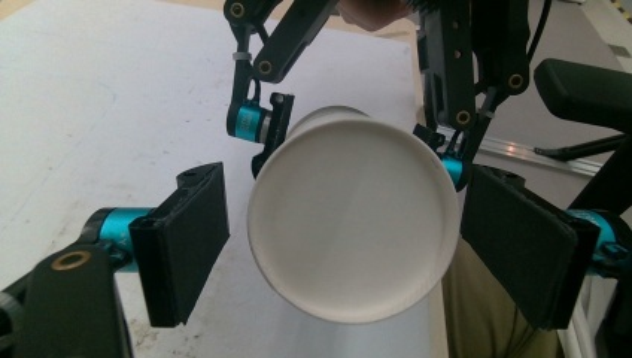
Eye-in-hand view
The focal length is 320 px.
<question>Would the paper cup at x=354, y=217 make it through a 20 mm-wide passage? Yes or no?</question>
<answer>no</answer>
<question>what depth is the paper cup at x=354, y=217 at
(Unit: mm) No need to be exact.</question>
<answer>84</answer>
